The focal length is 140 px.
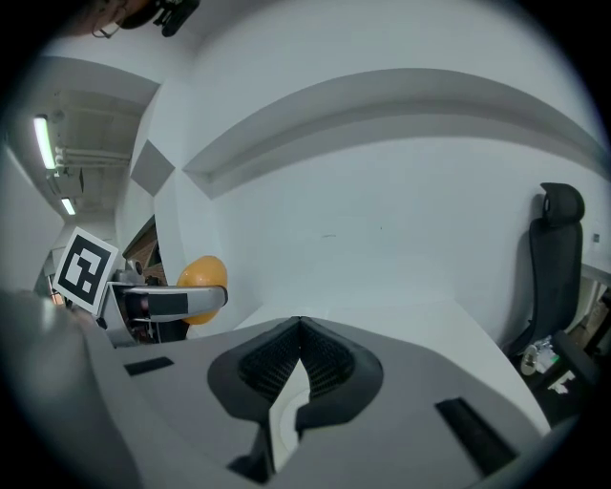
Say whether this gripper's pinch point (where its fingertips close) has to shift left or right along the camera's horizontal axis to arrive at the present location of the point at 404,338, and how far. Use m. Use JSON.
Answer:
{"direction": "right", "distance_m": 0.271}

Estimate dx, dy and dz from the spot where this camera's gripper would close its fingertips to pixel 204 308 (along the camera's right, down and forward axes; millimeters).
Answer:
(-93, 11, 14)

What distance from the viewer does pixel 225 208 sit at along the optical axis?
631 millimetres

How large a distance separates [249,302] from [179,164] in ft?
2.48

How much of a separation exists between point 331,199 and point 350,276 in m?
0.27

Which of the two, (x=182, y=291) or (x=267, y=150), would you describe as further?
(x=267, y=150)

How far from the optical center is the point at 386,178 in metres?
0.39

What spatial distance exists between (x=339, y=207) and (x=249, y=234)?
38.7 centimetres

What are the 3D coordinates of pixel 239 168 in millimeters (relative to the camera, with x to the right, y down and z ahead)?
(-296, -344, 574)

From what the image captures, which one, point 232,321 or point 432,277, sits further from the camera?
point 232,321

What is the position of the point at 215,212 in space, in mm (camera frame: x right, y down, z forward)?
(-458, -166, 662)

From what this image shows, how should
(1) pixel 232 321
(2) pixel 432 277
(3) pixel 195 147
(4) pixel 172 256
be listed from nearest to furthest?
1. (2) pixel 432 277
2. (3) pixel 195 147
3. (4) pixel 172 256
4. (1) pixel 232 321

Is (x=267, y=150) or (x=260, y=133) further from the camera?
(x=267, y=150)

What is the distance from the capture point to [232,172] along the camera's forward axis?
589mm

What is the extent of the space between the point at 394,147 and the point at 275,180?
0.43m

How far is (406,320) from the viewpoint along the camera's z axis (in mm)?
360

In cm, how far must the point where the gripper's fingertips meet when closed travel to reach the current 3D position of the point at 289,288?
48.5

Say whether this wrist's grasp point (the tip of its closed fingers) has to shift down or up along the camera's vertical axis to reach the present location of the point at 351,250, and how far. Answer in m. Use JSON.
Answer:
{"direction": "up", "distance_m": 0.033}

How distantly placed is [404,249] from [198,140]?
892 mm

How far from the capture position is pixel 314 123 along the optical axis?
0.43m

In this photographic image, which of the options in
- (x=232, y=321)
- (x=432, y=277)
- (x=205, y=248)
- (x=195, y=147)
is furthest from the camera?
(x=232, y=321)

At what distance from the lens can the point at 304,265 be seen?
0.53 m

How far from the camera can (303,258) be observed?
20.85 inches

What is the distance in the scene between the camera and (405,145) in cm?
35.1

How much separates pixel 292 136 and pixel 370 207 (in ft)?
1.29

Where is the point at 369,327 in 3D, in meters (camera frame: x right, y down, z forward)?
(0.198, 0.250, 0.382)

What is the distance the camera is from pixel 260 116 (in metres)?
0.37
